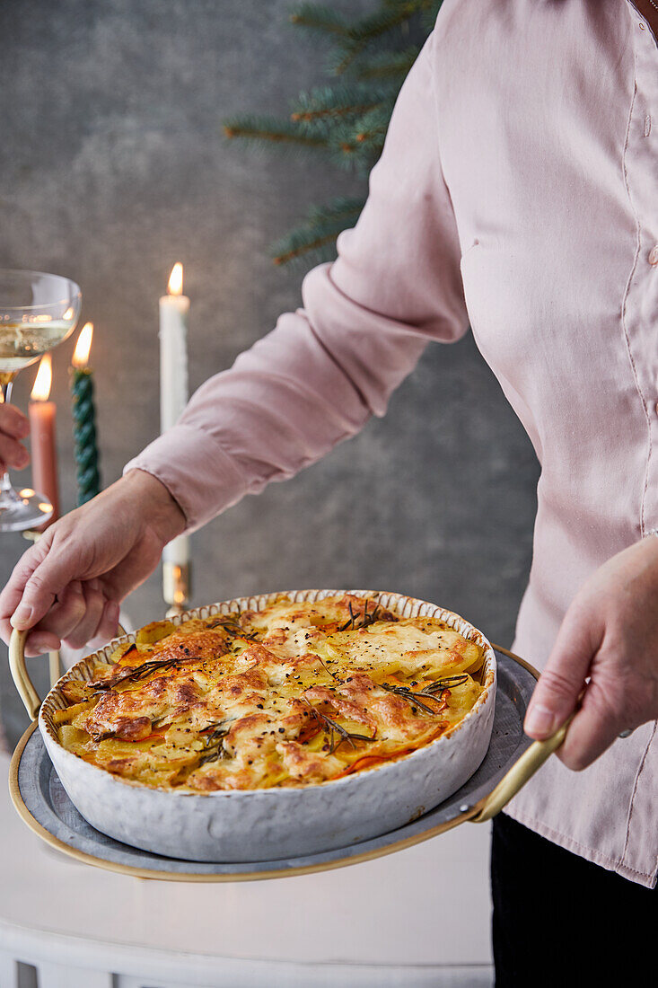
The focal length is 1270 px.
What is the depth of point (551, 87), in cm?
93.6
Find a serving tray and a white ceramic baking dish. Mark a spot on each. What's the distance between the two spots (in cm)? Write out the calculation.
Serving tray: at (448, 815), depth: about 76.5 cm
White ceramic baking dish: at (274, 807), depth: about 74.2 cm
Offset in the image plane: about 10.4 cm
Depth offset = 76.5 - 74.2 = 2.3 cm
Straight-line distance = sqrt(offset in the image plane^2 + depth offset^2) = sqrt(10.4^2 + 2.3^2) = 10.7 cm
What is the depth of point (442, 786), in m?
0.789
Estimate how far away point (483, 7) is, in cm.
98.6
